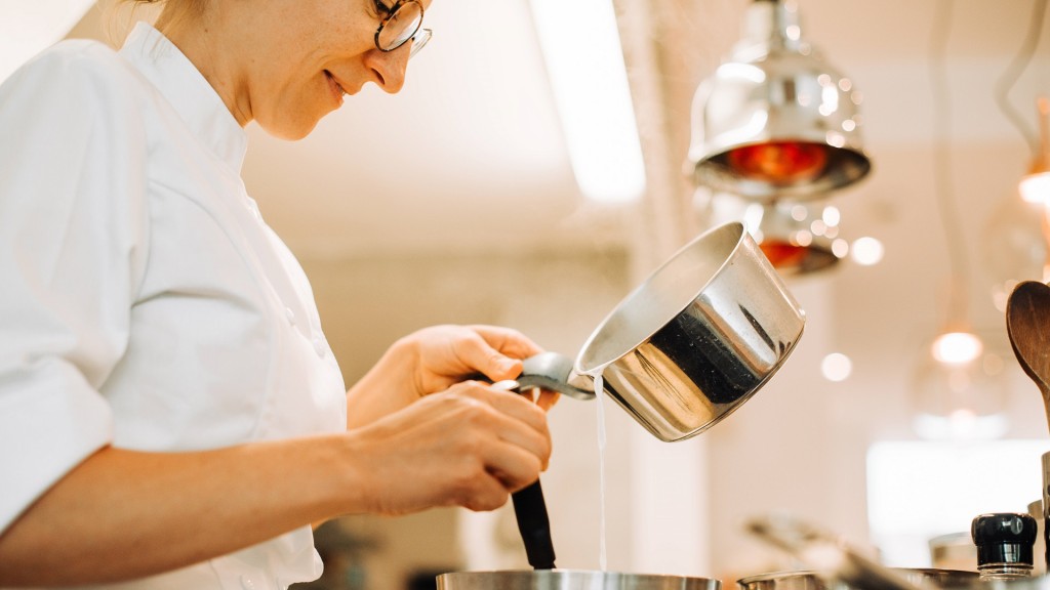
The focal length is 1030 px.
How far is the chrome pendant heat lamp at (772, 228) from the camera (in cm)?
251.8
